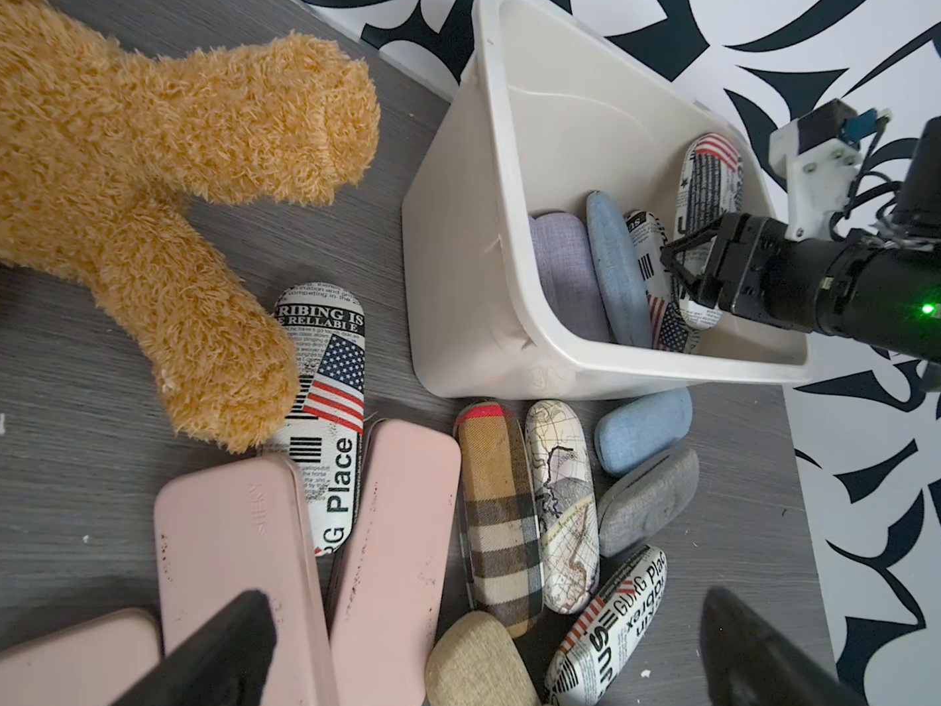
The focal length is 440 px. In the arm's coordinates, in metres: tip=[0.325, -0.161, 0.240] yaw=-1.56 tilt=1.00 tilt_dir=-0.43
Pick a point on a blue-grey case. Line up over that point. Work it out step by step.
Blue-grey case: pixel (616, 273)
Going straight down, the gripper lands at: (291, 587)
Error right in the image ≈ 0.218 m
Error up in the image ≈ 0.223 m
Image right, in the arm's axes = (cos(yaw), sin(yaw)) = (cos(-1.56), sin(-1.56)) = (0.011, -1.000)
Image up, in the arm's axes = (-sin(yaw), cos(yaw)) = (1.000, 0.011)
Move = error right * image right + error up * image up = 0.218 * (0.011, -1.000) + 0.223 * (1.000, 0.011) = (0.225, -0.216) m
Target = tip + move = (0.325, -0.161) + (0.225, -0.216) = (0.550, -0.377) m
Distance to move = sqrt(0.225^2 + (-0.216)^2) = 0.312 m
Lined up before the move (within 0.02 m)? 0.312 >= 0.02, so no
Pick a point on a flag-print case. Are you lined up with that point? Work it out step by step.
Flag-print case: pixel (329, 410)
Going straight down, the gripper lands at: (291, 587)
Error right in the image ≈ 0.013 m
Error up in the image ≈ 0.093 m
Image right, in the arm's axes = (cos(yaw), sin(yaw)) = (cos(-1.56), sin(-1.56)) = (0.011, -1.000)
Image up, in the arm's axes = (-sin(yaw), cos(yaw)) = (1.000, 0.011)
Move = error right * image right + error up * image up = 0.013 * (0.011, -1.000) + 0.093 * (1.000, 0.011) = (0.093, -0.012) m
Target = tip + move = (0.325, -0.161) + (0.093, -0.012) = (0.418, -0.173) m
Distance to move = sqrt(0.093^2 + (-0.012)^2) = 0.094 m
Lined up (within 0.02 m)? 0.094 >= 0.02, so no
